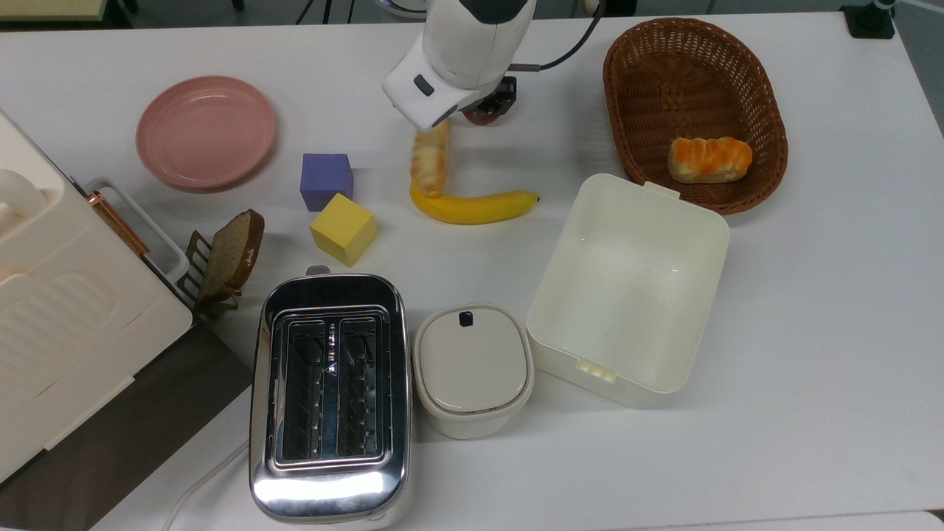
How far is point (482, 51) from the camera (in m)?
0.54
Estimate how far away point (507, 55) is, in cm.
56.4
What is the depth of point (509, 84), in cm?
74.3
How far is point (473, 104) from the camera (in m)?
0.70
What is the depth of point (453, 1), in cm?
49.4
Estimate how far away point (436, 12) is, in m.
0.52
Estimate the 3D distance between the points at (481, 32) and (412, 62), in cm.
12.7
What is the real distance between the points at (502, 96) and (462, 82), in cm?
15.2
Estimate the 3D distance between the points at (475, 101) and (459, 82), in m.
0.08
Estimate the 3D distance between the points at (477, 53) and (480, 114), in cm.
26.3
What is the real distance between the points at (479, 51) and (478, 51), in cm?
0.2
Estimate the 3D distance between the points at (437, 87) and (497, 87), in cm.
13.9
